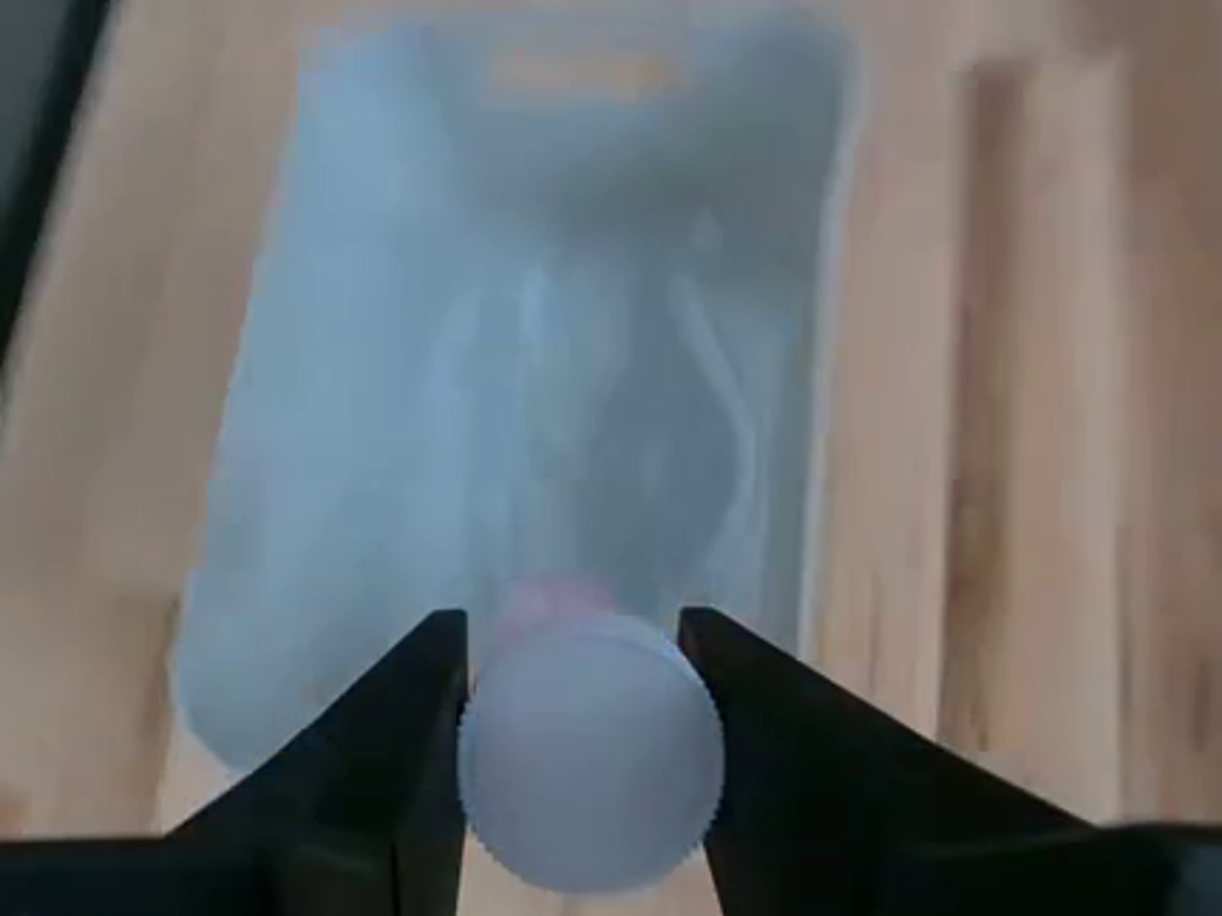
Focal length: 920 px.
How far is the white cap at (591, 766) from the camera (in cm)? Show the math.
Real size ≈ 2.6 cm
Edges: (591, 616), (591, 891)
Size in pixels = 891 − 616 = 275 px
Depth = focal length × real size / size in pixels = 920 × 2.6 / 275 = 8.7 cm
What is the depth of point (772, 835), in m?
0.075
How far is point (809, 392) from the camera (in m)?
0.273
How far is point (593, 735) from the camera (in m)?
0.088
